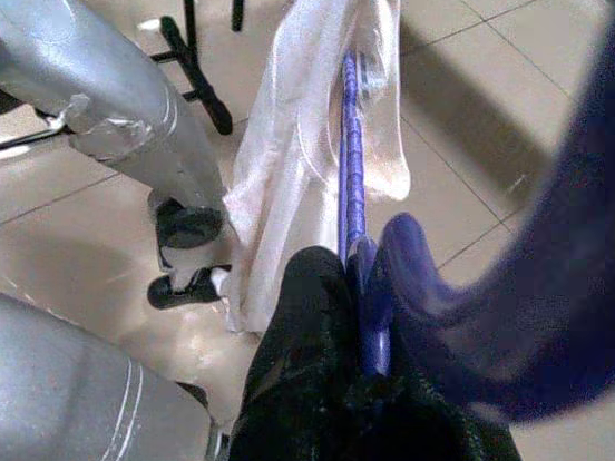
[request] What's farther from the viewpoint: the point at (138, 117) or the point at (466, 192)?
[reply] The point at (466, 192)
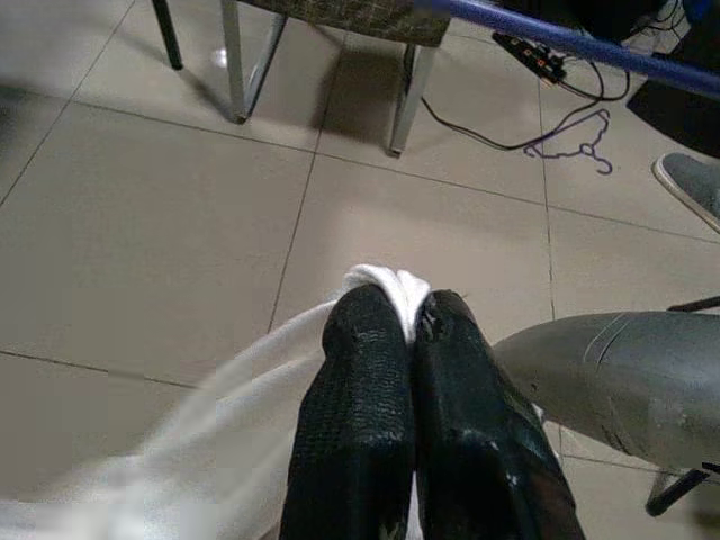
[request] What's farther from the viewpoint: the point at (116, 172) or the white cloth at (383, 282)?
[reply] The point at (116, 172)
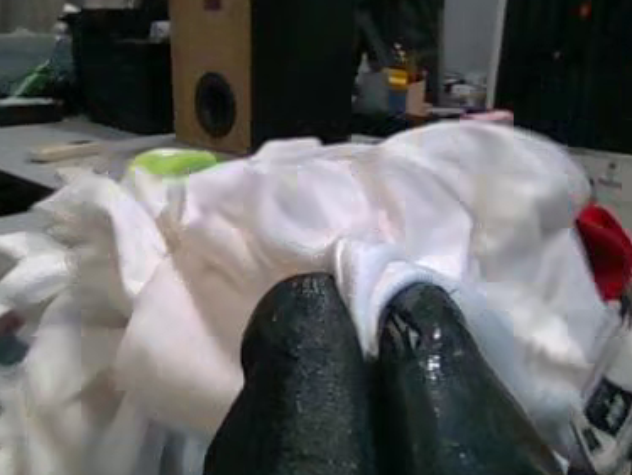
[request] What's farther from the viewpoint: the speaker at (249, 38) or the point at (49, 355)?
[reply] The speaker at (249, 38)
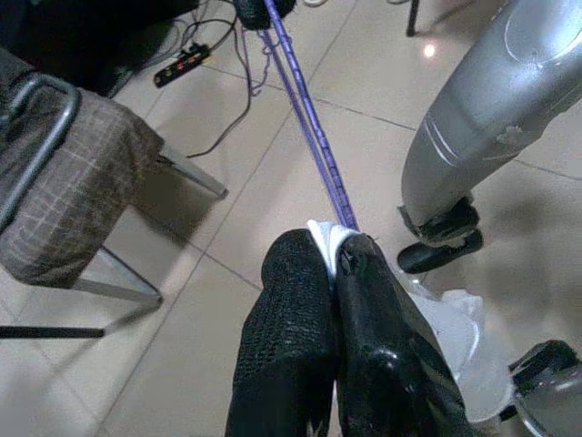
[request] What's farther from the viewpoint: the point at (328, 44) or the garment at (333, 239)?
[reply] The point at (328, 44)
